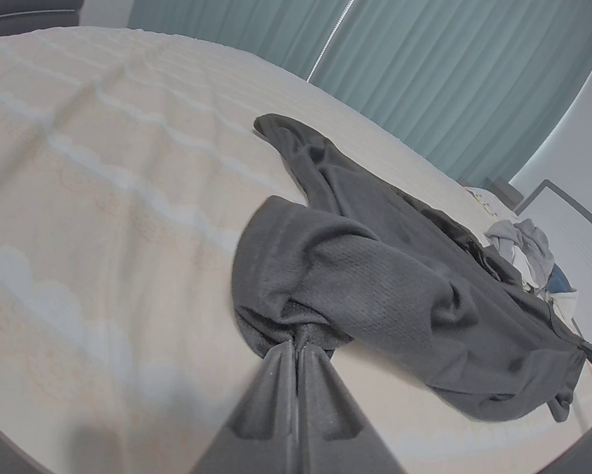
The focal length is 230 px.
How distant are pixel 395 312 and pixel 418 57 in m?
1.689

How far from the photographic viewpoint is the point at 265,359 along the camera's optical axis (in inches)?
3.15

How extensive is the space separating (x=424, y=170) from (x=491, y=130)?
119.4cm

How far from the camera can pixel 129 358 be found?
2.49 inches

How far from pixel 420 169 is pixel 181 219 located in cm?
78.1

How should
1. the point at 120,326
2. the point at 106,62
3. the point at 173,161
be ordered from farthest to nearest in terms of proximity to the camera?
the point at 106,62, the point at 173,161, the point at 120,326

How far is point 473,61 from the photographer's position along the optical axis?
40.00 inches

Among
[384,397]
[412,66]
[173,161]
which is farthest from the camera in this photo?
[412,66]

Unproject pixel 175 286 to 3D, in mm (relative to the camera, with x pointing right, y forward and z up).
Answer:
(-50, 90, -21)

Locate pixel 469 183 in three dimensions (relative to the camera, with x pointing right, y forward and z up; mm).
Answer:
(1350, 1521, 403)

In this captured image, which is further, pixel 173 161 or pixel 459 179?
pixel 459 179

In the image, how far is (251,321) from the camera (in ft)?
0.300

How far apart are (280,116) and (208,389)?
25.3cm

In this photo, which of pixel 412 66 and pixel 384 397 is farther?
pixel 412 66

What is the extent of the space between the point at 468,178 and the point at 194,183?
6.593 ft

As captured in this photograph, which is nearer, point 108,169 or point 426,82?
point 108,169

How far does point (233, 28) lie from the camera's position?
1193 millimetres

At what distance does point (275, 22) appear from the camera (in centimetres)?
114.0

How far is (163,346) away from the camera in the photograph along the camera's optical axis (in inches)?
2.84

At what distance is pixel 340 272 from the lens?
106mm

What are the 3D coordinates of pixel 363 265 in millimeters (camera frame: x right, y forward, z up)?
(31, 106, -14)

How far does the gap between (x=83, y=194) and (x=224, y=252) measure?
0.082 m

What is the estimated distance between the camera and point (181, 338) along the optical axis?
77 millimetres
